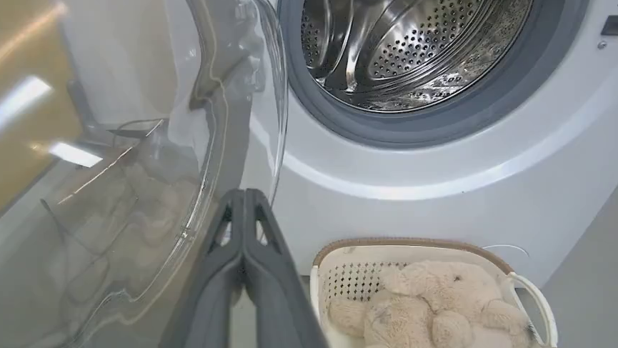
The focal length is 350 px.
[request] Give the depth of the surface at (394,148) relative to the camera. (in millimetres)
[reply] 531 mm
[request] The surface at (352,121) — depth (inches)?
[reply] 20.0 in
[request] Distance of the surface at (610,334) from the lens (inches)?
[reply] 25.9 in
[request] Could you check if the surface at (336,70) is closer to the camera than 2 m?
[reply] Yes
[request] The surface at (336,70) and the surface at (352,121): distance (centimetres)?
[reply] 37.5 cm
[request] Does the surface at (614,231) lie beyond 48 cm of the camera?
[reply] Yes
